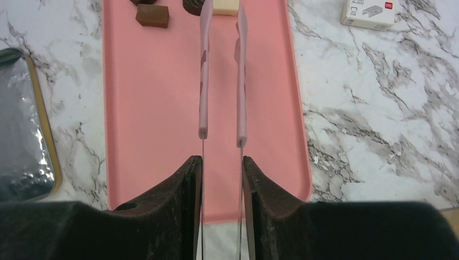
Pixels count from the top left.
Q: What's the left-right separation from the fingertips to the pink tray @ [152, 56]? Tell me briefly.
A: 8.9 centimeters to the left.
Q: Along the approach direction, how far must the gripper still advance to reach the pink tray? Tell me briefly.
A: Roughly 16.9 centimeters.
